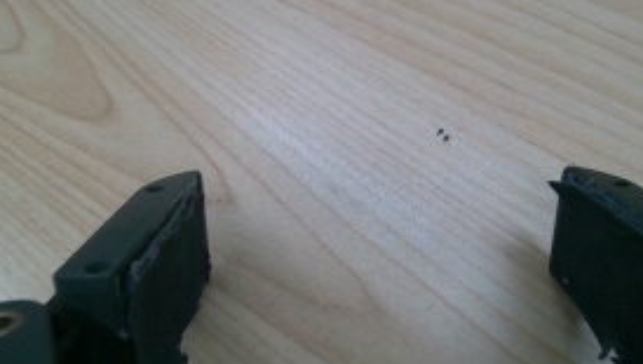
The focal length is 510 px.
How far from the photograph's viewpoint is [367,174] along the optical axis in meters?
0.116

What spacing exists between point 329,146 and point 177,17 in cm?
5.9

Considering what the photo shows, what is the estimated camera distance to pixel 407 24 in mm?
136

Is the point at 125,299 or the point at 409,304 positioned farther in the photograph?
the point at 409,304

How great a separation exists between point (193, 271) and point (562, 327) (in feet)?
0.232

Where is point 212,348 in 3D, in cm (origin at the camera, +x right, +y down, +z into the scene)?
(-2.1, 3.2, 10.0)

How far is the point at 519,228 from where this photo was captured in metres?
0.108

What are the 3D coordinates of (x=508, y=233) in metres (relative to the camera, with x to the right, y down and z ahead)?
(0.040, 0.011, 0.108)

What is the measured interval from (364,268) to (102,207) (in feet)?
0.195

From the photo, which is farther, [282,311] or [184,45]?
[184,45]

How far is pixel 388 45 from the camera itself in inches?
5.21

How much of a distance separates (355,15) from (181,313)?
94mm

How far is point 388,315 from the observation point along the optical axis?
0.333 ft

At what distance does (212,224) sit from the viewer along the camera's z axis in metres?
0.113

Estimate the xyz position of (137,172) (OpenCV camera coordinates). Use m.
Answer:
(-0.042, -0.002, 0.119)

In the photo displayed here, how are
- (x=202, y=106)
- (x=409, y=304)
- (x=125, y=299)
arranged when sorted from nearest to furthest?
(x=125, y=299) → (x=409, y=304) → (x=202, y=106)

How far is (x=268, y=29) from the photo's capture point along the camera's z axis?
0.448ft

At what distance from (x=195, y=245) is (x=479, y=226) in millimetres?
60

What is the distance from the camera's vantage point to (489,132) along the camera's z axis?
0.388ft

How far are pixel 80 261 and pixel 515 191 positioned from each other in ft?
0.287

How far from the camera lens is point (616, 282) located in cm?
7.2

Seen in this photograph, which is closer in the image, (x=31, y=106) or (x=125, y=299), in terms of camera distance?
(x=125, y=299)

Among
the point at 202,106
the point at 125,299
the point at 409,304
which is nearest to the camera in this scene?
the point at 125,299
